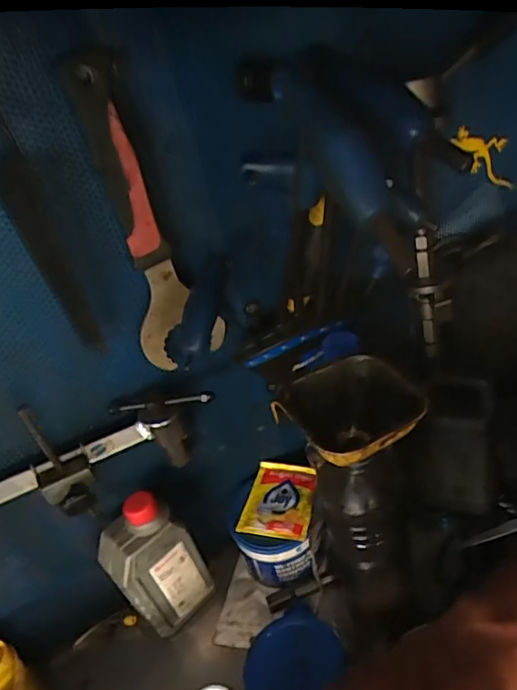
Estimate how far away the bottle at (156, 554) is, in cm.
55.7
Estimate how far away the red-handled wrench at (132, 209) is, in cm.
41.7
